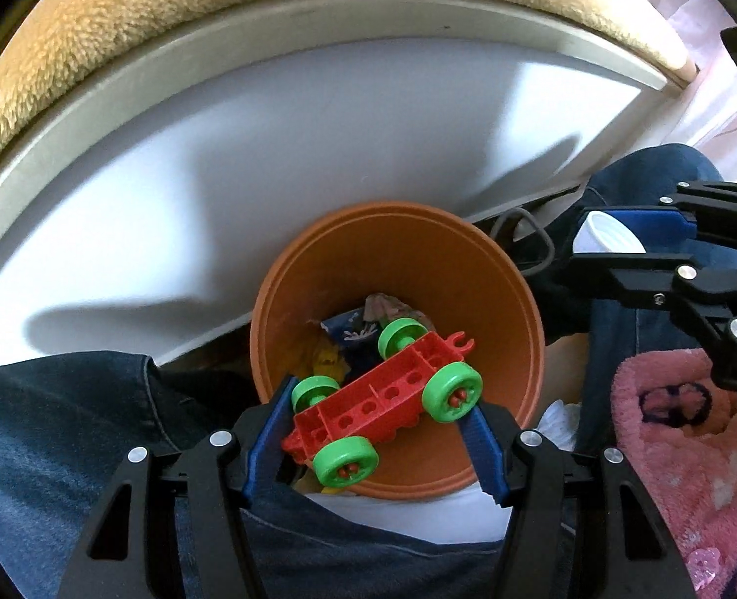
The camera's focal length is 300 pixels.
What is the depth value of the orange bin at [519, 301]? Somewhere near 24.6 centimetres.
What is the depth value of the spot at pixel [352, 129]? Somewhere near 16.4 centimetres.
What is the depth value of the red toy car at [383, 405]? Somewhere near 8.9 centimetres.
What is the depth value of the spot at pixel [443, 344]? Somewhere near 9.9 centimetres.
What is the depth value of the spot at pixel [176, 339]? Somewhere near 31.8 centimetres.
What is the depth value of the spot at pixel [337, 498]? Somewhere near 19.1 centimetres.
